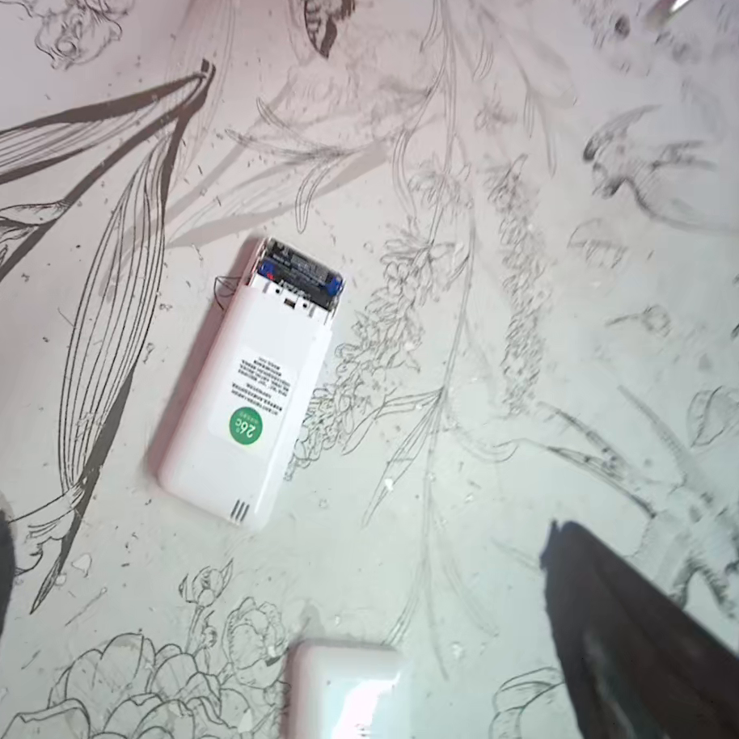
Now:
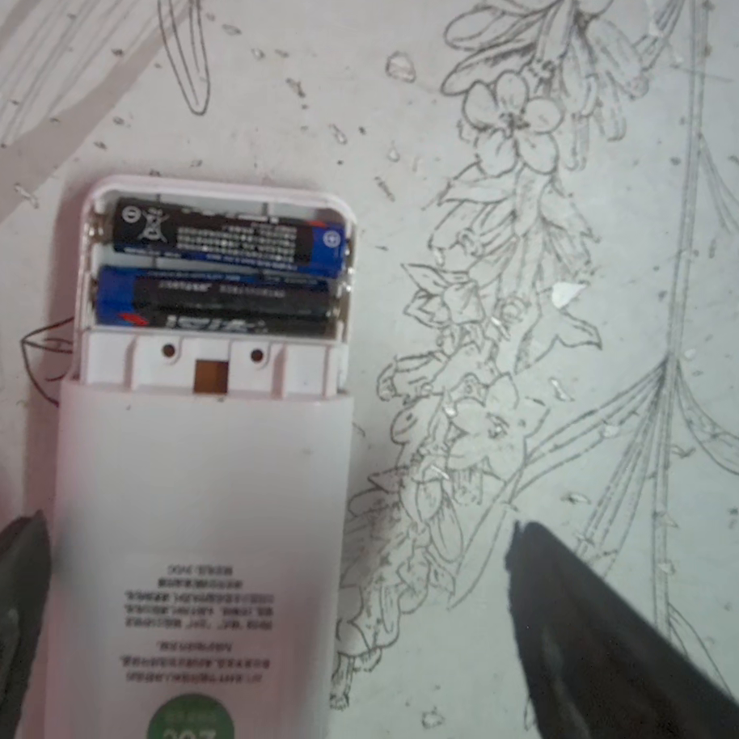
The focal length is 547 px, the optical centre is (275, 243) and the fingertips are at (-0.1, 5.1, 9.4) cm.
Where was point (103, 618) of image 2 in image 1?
[230, 365]
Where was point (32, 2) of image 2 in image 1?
[257, 178]
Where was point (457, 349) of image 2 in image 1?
[367, 349]
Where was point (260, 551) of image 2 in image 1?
[290, 365]
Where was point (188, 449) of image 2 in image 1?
[277, 321]
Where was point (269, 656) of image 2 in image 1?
[282, 406]
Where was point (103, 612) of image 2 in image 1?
[231, 363]
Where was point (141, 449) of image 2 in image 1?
[262, 313]
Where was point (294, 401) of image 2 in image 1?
[314, 321]
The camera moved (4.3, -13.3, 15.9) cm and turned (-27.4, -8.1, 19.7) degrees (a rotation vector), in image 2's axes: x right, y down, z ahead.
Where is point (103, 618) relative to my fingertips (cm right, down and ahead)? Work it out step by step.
In image 1: (230, 365)
Lens distortion: small
With the camera's turn undone = (230, 365) rotated by (27.4, 8.1, -19.7) degrees = (306, 98)
Disparity in y = 98 - 618 = -520 px
Pixels from centre = 98 - 243 = -145 px
Depth = (focal length · move down - pixels from centre · move ahead) / disparity = (547 · (-13.3) - (-145) · 15.9) / (-520) = (-7275.1 - (-2305.5)) / (-520) = -4969.6 / (-520) = 9.6 cm
Right of the camera ≈ -3.0 cm
Down from the camera ≈ 6.1 cm
From the fingertips = (right, down, depth) - fingertips = (-3.0, 6.1, 9.6) - (-0.1, 5.1, 9.4) = (-2.9, 1.0, 0.2) cm
Would the fingertips close on that exact spot? maybe
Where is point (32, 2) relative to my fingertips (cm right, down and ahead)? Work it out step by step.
In image 1: (257, 178)
Lens distortion: small
With the camera's turn undone = (257, 178) rotated by (27.4, 8.1, -19.7) degrees = (262, -125)
Disparity in x = 262 - 32 = 230 px
Pixels from centre = 262 - 275 = -13 px
Depth = (focal length · move right - pixels from centre · move ahead) / disparity = (547 · 4.3 - (-13) · 15.9) / 230 = (2352.1 - (-206.7)) / 230 = 2558.8 / 230 = 11.1 cm
Right of the camera ≈ -4.9 cm
Down from the camera ≈ -4.6 cm
From the fingertips = (right, down, depth) - fingertips = (-4.9, -4.6, 11.1) - (-0.1, 5.1, 9.4) = (-4.8, -9.7, 1.7) cm
Would the fingertips close on that exact spot? no
